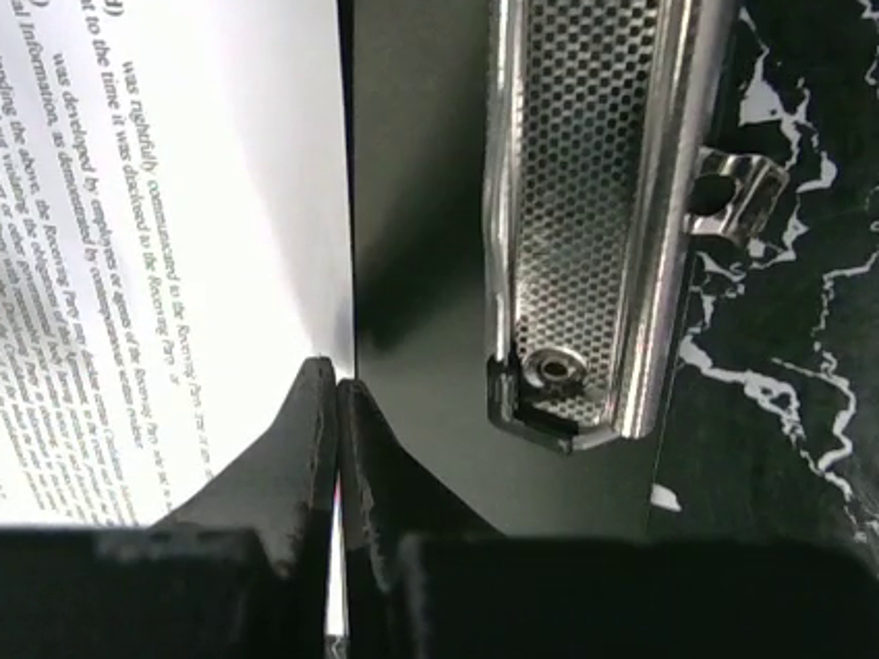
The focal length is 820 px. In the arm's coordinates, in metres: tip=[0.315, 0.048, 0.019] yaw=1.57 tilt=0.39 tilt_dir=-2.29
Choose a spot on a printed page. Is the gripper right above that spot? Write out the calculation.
Printed page: at (9, 30)
Where the gripper would land: (350, 361)
Error right in the image ≈ -0.057 m
Error up in the image ≈ 0.061 m
Image right, in the arm's axes = (cos(yaw), sin(yaw)) = (cos(1.57), sin(1.57)) = (0.001, 1.000)
Image up, in the arm's axes = (-sin(yaw), cos(yaw)) = (-1.000, 0.001)
Move = error right * image right + error up * image up = -0.057 * (0.001, 1.000) + 0.061 * (-1.000, 0.001) = (-0.061, -0.057) m
New position = tip + move = (0.315, 0.048) + (-0.061, -0.057) = (0.254, -0.009) m
Length of the move = sqrt((-0.061)^2 + (-0.057)^2) = 0.083 m
Lined up (within 0.02 m)? 0.083 >= 0.02, so no
